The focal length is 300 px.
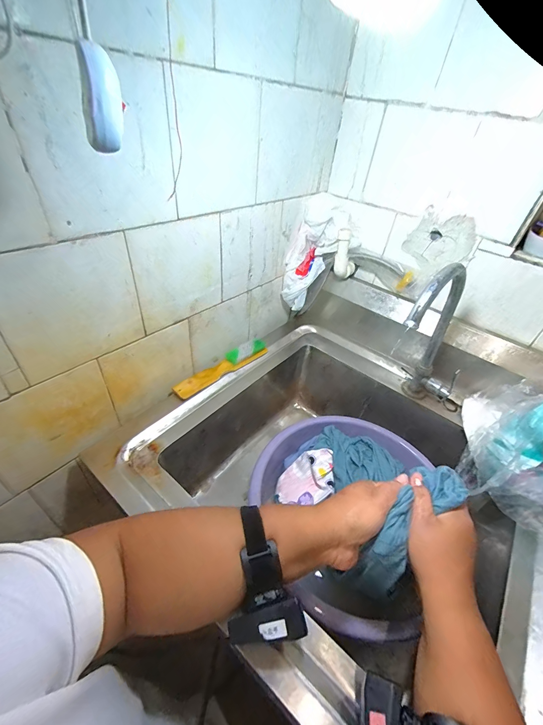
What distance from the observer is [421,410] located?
23.74 inches

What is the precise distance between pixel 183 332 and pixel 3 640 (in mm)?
390

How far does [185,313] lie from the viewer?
0.486 meters

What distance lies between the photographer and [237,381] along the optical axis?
1.867 feet

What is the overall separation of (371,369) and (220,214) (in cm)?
43.2

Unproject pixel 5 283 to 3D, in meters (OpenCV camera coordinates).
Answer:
(-0.254, -0.075, 0.290)

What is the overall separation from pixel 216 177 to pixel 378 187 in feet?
1.026

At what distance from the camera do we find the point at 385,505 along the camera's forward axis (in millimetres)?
323

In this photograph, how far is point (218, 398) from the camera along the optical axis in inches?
21.14

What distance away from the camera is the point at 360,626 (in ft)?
1.197

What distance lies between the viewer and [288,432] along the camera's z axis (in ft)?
1.881

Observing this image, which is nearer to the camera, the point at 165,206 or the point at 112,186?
the point at 112,186

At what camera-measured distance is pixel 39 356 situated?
1.142 ft

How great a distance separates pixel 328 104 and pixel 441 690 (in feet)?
2.519

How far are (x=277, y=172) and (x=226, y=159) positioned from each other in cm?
8.5

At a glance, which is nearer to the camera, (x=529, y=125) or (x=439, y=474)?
(x=439, y=474)

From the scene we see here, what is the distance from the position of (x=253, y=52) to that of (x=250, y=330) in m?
0.422

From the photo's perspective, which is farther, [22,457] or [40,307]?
[22,457]

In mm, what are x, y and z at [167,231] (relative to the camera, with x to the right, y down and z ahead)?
(-137, -172, 397)

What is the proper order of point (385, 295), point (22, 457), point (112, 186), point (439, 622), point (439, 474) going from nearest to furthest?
point (439, 622), point (112, 186), point (439, 474), point (22, 457), point (385, 295)

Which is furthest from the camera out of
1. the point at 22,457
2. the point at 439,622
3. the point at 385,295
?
the point at 385,295

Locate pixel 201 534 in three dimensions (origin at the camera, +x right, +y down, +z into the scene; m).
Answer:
(-0.068, 0.167, 0.294)

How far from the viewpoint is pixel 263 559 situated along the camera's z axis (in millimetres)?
290
